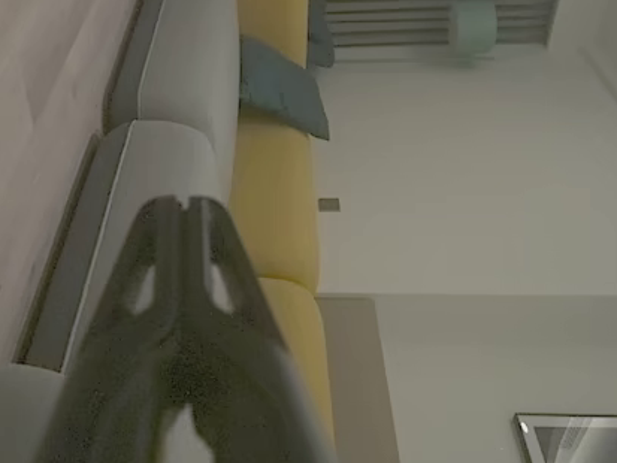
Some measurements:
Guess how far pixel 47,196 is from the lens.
~5.3 feet

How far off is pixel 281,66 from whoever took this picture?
~10.6 feet

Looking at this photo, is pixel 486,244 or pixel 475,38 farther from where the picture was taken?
pixel 475,38

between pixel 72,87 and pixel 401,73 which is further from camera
pixel 401,73

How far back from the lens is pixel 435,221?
~10.9 feet

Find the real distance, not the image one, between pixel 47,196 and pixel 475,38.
~10.9 feet

